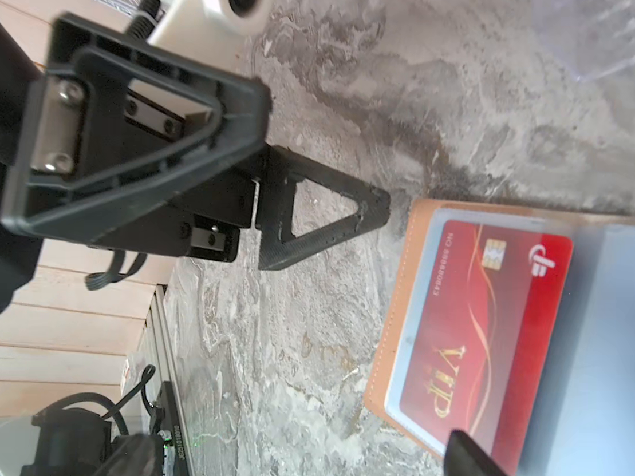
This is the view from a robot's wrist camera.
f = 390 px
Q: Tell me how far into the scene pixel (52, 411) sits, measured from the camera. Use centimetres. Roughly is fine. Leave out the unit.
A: 36
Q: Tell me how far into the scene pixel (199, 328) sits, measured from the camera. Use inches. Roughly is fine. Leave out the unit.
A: 18
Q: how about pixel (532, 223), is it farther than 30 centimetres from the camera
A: No
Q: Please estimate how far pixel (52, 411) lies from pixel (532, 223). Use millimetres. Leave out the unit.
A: 435
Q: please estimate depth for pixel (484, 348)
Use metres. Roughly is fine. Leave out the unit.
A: 0.16
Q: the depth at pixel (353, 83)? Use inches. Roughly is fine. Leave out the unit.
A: 11
